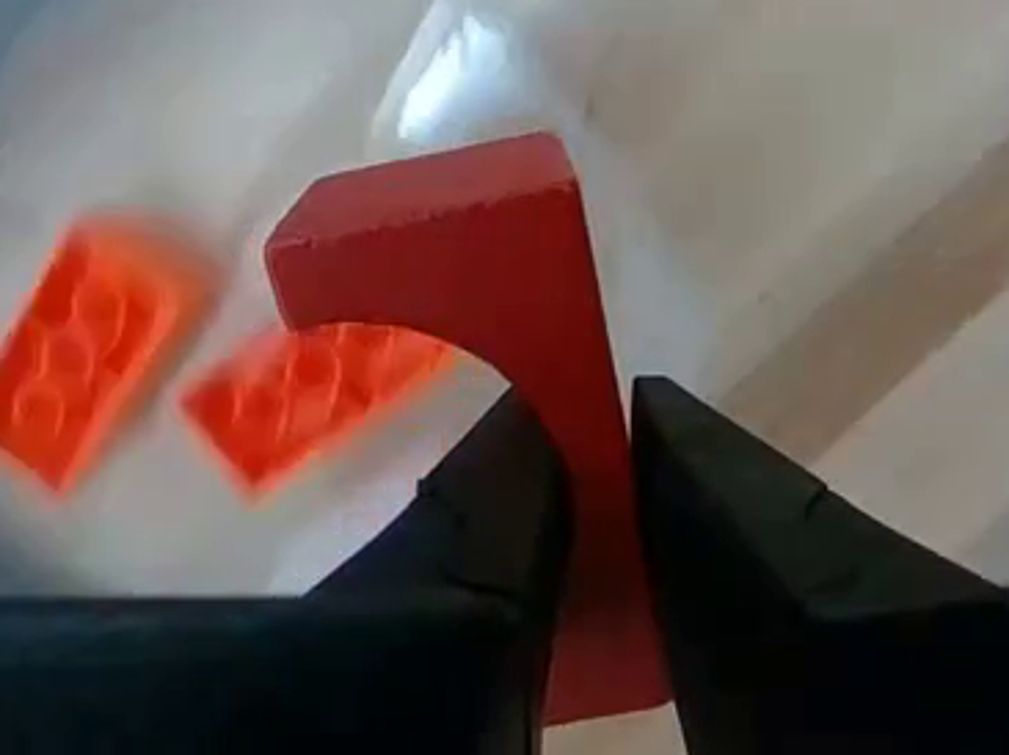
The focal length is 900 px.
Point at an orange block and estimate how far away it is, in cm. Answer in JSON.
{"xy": [119, 298], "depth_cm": 20.7}
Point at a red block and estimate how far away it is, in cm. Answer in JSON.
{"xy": [431, 243], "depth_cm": 7.9}
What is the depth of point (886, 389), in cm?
22.5
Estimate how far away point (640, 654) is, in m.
0.091
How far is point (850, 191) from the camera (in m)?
0.217
